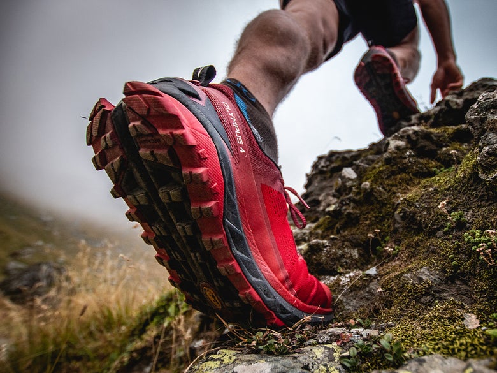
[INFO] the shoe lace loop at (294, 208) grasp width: 2.2 centimeters
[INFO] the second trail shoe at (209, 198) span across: 12.8 centimeters
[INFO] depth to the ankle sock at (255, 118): 33.8 centimeters
